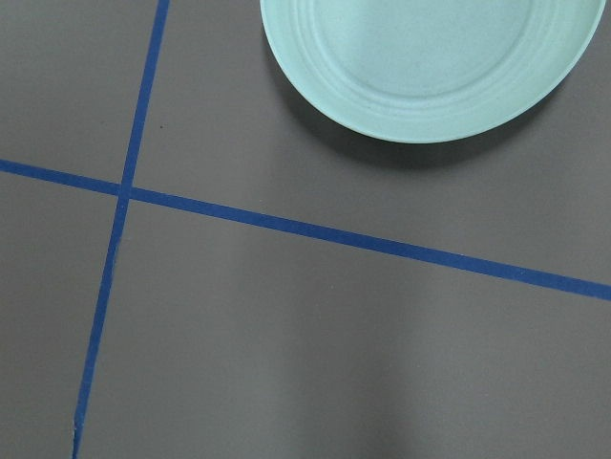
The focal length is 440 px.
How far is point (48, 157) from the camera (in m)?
0.380
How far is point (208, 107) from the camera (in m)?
0.354
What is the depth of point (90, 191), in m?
0.372
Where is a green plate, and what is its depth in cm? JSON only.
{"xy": [402, 71], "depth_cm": 32.1}
